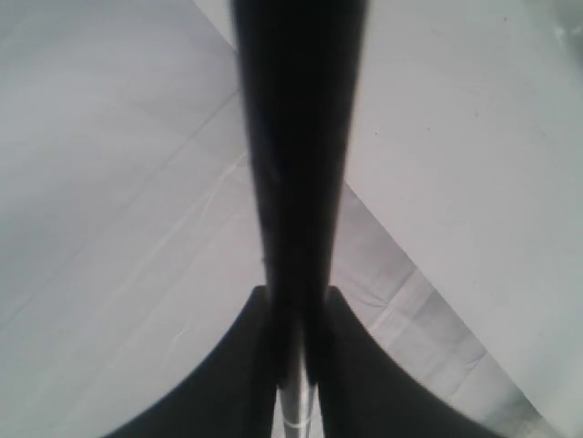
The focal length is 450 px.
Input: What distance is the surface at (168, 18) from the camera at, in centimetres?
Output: roughly 41.9 cm
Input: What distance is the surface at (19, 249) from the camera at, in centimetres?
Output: roughly 41.9 cm
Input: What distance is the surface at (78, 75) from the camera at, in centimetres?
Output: roughly 39.9 cm
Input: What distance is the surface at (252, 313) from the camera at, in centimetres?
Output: roughly 9.9 cm
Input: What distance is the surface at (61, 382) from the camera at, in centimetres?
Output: roughly 47.4 cm
